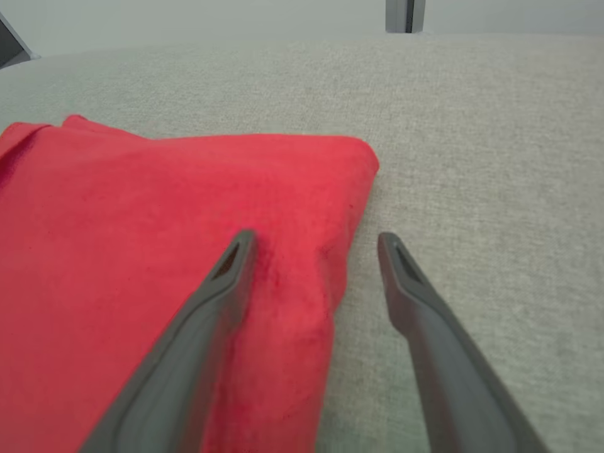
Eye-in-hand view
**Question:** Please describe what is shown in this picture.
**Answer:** The picture shows a red piece of fabric lying on a plain grey surface, with two dark gripper fingers extending into view from the bottom edge.

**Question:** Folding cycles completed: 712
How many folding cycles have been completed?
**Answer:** 712 folding cycles

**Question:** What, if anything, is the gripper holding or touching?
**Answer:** The gripper appears to be touching a red piece of fabric with its left finger, but it is not clearly grasping it.

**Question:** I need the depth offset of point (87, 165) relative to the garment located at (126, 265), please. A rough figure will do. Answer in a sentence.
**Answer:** It's 3 cm deeper.

